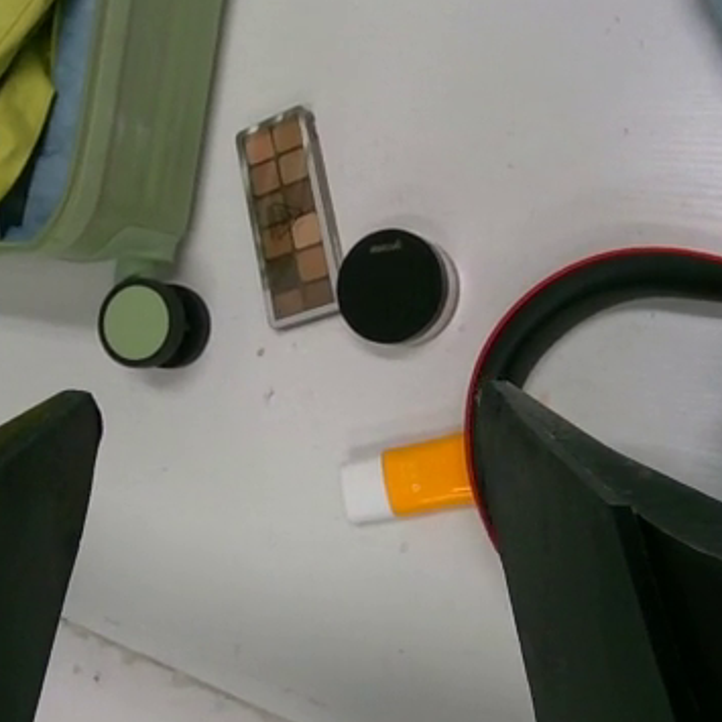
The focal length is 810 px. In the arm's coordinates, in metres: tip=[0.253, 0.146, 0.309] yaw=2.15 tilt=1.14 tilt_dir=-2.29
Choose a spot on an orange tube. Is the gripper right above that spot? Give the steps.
Orange tube: pixel (411, 478)
Where the gripper would land: (603, 433)
Error right in the picture ~ -0.093 m
Error up in the picture ~ -0.022 m
Picture right, in the arm's axes = (cos(yaw), sin(yaw)) = (cos(2.15), sin(2.15)) = (-0.547, 0.837)
Picture up, in the arm's axes = (-sin(yaw), cos(yaw)) = (-0.837, -0.547)
Move = error right * picture right + error up * picture up = -0.093 * (-0.547, 0.837) + (-0.022) * (-0.837, -0.547) = (0.069, -0.066) m
Target = tip + move = (0.253, 0.146) + (0.069, -0.066) = (0.322, 0.080) m
Length of the move = sqrt(0.069**2 + (-0.066)**2) = 0.095 m
Lined up (within 0.02 m)? 0.095 >= 0.02, so no
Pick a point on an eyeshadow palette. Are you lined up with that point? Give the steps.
Eyeshadow palette: pixel (293, 212)
Where the gripper would land: (603, 433)
Error right in the picture ~ -0.166 m
Error up in the picture ~ 0.135 m
Picture right, in the arm's axes = (cos(yaw), sin(yaw)) = (cos(2.15), sin(2.15)) = (-0.547, 0.837)
Picture up, in the arm's axes = (-sin(yaw), cos(yaw)) = (-0.837, -0.547)
Move = error right * picture right + error up * picture up = -0.166 * (-0.547, 0.837) + 0.135 * (-0.837, -0.547) = (-0.022, -0.213) m
Target = tip + move = (0.253, 0.146) + (-0.022, -0.213) = (0.231, -0.067) m
Length of the move = sqrt((-0.022)**2 + (-0.213)**2) = 0.214 m
Lined up (within 0.02 m)? 0.214 >= 0.02, so no
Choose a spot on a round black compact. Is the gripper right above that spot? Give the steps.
Round black compact: pixel (393, 287)
Where the gripper would land: (603, 433)
Error right in the picture ~ -0.095 m
Error up in the picture ~ 0.078 m
Picture right, in the arm's axes = (cos(yaw), sin(yaw)) = (cos(2.15), sin(2.15)) = (-0.547, 0.837)
Picture up, in the arm's axes = (-sin(yaw), cos(yaw)) = (-0.837, -0.547)
Move = error right * picture right + error up * picture up = -0.095 * (-0.547, 0.837) + 0.078 * (-0.837, -0.547) = (-0.013, -0.122) m
Target = tip + move = (0.253, 0.146) + (-0.013, -0.122) = (0.240, 0.024) m
Length of the move = sqrt((-0.013)**2 + (-0.122)**2) = 0.123 m
Lined up (within 0.02 m)? 0.123 >= 0.02, so no
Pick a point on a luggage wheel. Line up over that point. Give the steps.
Luggage wheel: pixel (151, 324)
Where the gripper would land: (603, 433)
Error right in the picture ~ -0.243 m
Error up in the picture ~ 0.069 m
Picture right, in the arm's axes = (cos(yaw), sin(yaw)) = (cos(2.15), sin(2.15)) = (-0.547, 0.837)
Picture up, in the arm's axes = (-sin(yaw), cos(yaw)) = (-0.837, -0.547)
Move = error right * picture right + error up * picture up = -0.243 * (-0.547, 0.837) + 0.069 * (-0.837, -0.547) = (0.075, -0.241) m
Target = tip + move = (0.253, 0.146) + (0.075, -0.241) = (0.328, -0.095) m
Length of the move = sqrt(0.075**2 + (-0.241)**2) = 0.252 m
Lined up before the move (within 0.02 m)? 0.252 >= 0.02, so no
